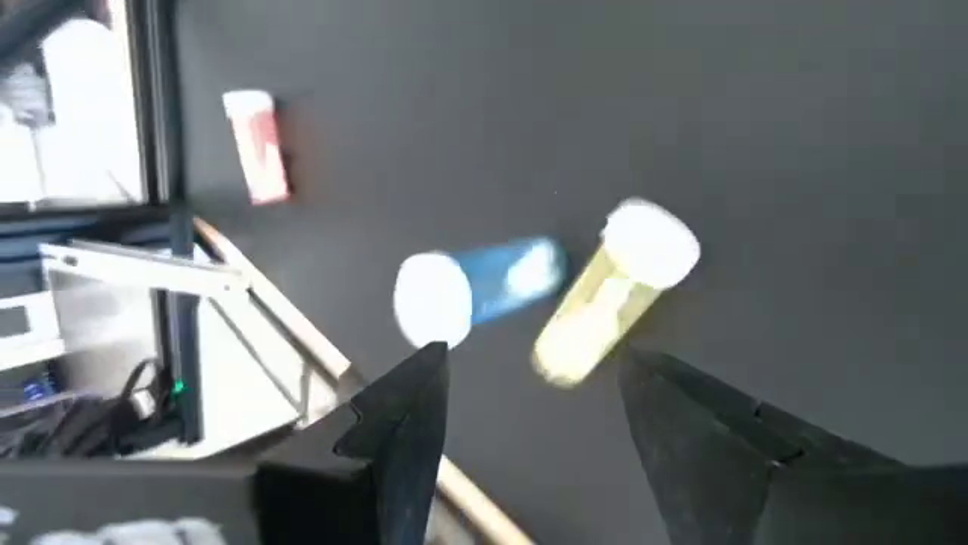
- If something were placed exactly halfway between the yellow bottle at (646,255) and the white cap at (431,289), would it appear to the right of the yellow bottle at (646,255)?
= no
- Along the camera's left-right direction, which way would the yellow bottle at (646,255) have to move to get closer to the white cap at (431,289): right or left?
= left
